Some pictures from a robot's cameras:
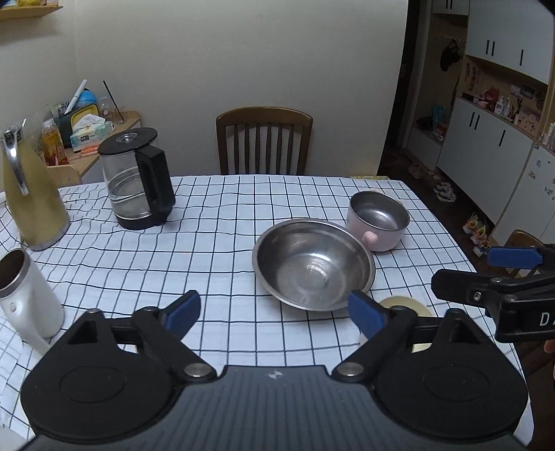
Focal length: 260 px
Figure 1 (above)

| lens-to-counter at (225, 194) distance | 0.594 m. |
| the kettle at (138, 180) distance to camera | 0.432 m. |
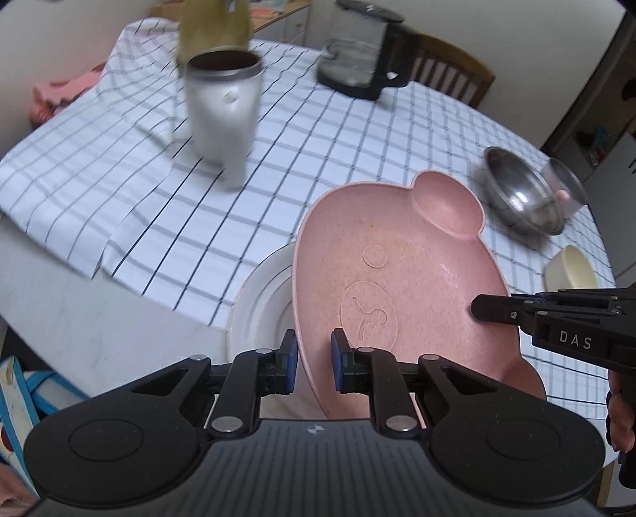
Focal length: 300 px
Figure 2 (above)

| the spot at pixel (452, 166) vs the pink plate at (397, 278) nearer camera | The pink plate at (397, 278). |
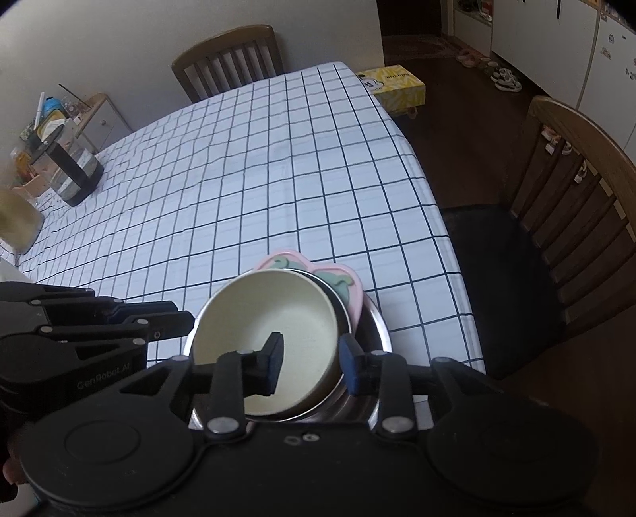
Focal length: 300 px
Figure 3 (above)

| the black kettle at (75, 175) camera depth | 0.463 m. |
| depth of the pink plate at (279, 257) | 0.259 m. |
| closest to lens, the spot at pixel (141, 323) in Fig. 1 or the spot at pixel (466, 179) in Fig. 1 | The spot at pixel (141, 323) in Fig. 1. |
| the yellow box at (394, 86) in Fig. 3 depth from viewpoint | 1.028 m. |
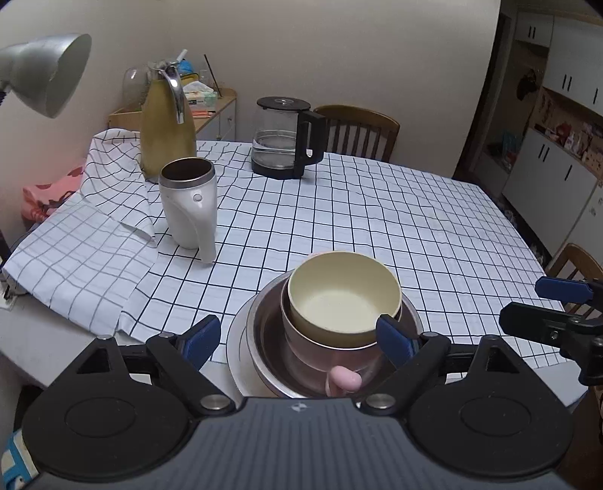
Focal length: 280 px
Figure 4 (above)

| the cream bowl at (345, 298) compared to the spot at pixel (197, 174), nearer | The cream bowl at (345, 298). |
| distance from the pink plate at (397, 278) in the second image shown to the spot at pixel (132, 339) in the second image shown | 0.237 m. |
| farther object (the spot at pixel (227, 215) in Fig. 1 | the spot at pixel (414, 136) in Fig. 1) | The spot at pixel (414, 136) in Fig. 1. |
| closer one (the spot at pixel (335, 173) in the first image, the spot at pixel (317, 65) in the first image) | The spot at pixel (317, 65) in the first image. |
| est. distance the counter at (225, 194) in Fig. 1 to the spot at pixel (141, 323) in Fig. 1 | 0.531 m. |
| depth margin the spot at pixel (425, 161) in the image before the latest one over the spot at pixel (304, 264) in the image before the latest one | 1.071 m. |
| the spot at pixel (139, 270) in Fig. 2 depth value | 0.264 m. |
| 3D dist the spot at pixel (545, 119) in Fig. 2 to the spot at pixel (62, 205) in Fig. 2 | 1.716 m. |
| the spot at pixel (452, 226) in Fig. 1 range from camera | 1.805 m. |
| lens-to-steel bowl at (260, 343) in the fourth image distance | 0.274 m. |
